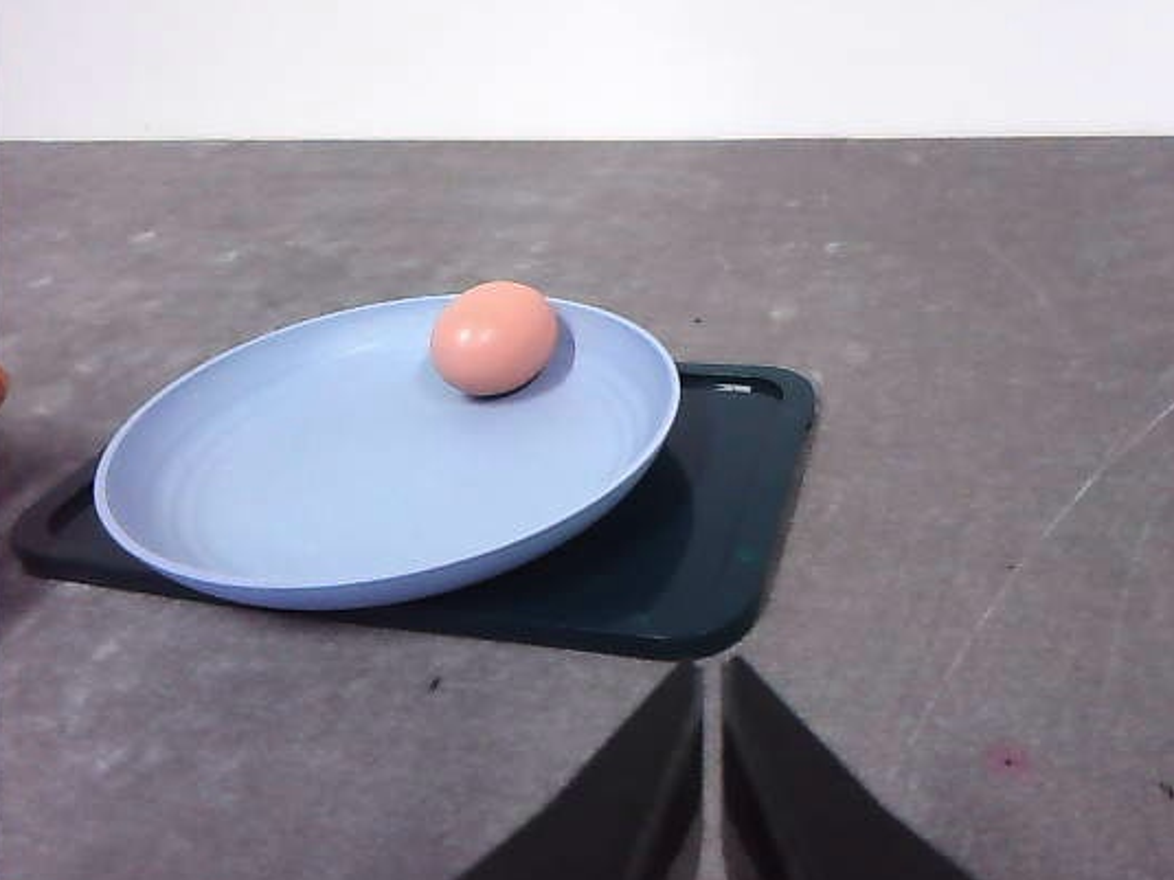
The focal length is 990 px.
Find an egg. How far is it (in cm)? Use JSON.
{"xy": [497, 336], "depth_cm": 38.7}
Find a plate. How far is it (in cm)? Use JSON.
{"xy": [310, 472], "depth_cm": 36.8}
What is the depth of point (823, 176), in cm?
63.9
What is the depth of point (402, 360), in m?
0.427
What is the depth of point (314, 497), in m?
0.357
